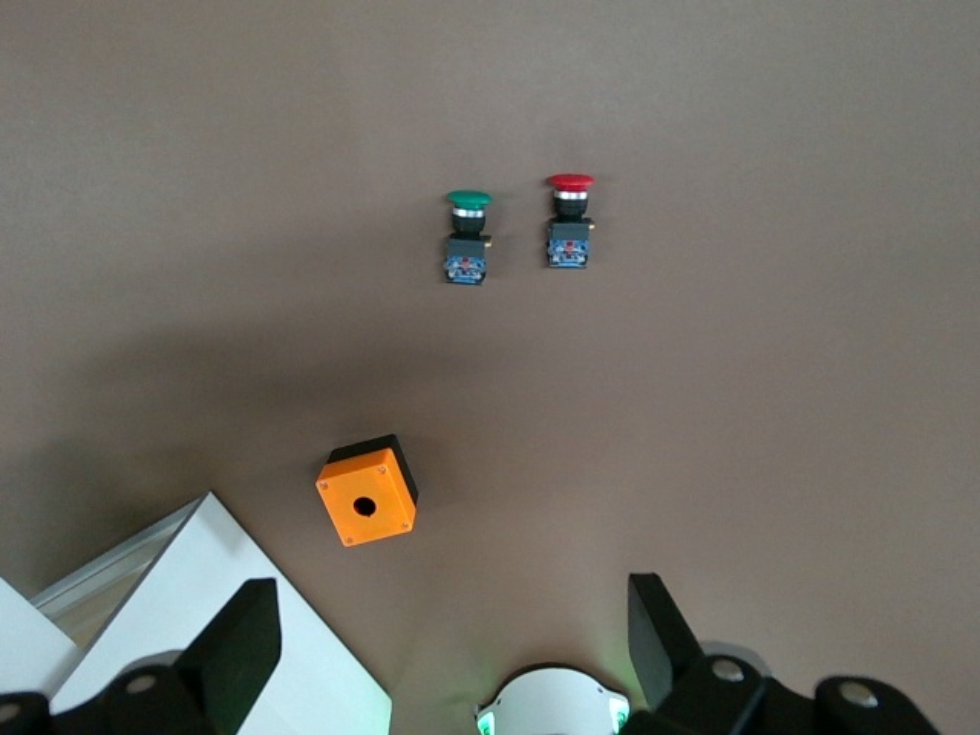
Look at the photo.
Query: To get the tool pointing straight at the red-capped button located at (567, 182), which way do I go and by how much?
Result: right 76 mm, then up 177 mm
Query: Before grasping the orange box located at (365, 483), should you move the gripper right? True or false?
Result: false
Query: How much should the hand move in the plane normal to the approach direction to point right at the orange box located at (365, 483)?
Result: left 106 mm, then down 92 mm
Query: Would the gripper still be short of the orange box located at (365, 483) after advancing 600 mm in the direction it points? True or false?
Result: false
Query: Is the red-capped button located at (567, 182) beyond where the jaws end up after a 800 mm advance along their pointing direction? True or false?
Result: false
